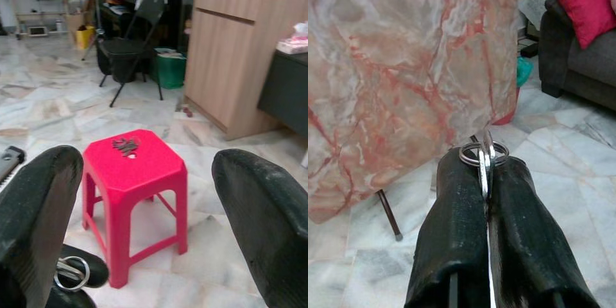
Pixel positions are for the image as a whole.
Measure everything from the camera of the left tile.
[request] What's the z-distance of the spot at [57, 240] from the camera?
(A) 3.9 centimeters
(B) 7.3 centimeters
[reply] B
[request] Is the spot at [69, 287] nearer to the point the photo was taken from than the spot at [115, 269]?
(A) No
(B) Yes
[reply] B
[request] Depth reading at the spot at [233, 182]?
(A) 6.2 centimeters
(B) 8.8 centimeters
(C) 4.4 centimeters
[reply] B
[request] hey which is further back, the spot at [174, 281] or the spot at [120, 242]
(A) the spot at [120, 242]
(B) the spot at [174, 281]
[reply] B
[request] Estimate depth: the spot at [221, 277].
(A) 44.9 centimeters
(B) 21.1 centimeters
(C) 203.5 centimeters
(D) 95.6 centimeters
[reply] D
